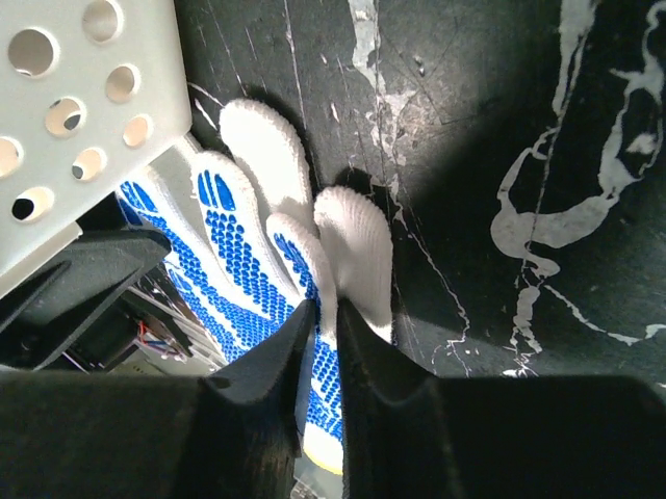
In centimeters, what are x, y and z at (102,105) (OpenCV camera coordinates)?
(-5.3, -3.4, 9.3)

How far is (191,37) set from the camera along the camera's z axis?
0.347ft

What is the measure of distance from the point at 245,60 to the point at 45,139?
4.8 cm

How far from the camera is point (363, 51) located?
0.263 feet

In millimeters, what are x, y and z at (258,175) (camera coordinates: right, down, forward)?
(-22, -23, 119)

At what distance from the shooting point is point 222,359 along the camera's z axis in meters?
0.38

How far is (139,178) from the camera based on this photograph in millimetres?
145

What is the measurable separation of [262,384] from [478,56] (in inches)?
2.67

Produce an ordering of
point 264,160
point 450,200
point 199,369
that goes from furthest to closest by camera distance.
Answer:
point 199,369 → point 264,160 → point 450,200

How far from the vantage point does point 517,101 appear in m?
0.07

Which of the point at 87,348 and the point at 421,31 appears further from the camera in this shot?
the point at 87,348

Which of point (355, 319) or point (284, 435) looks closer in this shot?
point (284, 435)

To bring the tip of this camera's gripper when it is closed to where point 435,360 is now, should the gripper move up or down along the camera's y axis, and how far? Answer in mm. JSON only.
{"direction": "down", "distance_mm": 19}

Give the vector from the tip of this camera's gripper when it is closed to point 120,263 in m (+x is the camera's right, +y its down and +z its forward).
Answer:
(-0.083, -0.016, 0.013)

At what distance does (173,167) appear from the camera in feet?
0.46

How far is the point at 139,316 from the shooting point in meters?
0.43

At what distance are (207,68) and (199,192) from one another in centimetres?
4.2

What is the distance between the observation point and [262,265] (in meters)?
0.14

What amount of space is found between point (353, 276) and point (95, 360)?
0.40 metres

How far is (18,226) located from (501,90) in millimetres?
103

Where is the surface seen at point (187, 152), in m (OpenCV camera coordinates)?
(-0.048, -0.034, 0.135)

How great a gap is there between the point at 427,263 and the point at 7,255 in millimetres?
102

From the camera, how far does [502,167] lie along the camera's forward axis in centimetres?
8.0

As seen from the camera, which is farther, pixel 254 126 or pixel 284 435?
pixel 254 126

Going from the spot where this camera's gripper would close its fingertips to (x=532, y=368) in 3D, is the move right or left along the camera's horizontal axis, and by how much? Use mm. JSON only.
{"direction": "right", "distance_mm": 60}

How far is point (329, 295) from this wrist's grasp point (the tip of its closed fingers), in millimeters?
18

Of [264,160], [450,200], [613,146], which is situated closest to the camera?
[613,146]
